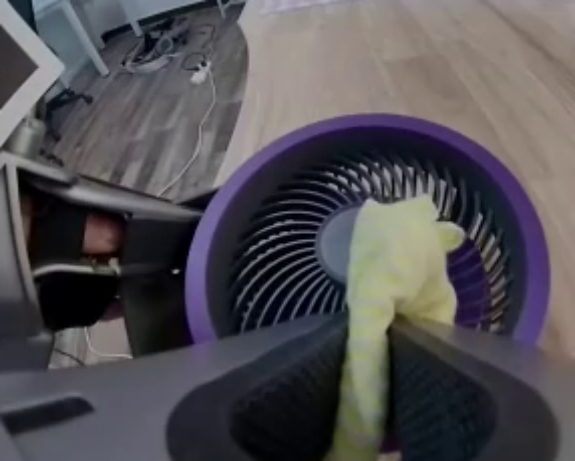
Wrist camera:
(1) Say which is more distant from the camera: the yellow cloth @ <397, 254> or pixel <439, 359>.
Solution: The yellow cloth @ <397, 254>.
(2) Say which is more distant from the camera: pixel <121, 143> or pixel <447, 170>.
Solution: Pixel <121, 143>.
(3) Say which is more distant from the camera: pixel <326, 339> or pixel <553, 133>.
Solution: Pixel <553, 133>.
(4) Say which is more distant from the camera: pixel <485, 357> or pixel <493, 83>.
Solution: Pixel <493, 83>.
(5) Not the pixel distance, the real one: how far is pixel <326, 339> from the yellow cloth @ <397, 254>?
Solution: 1.5 inches.
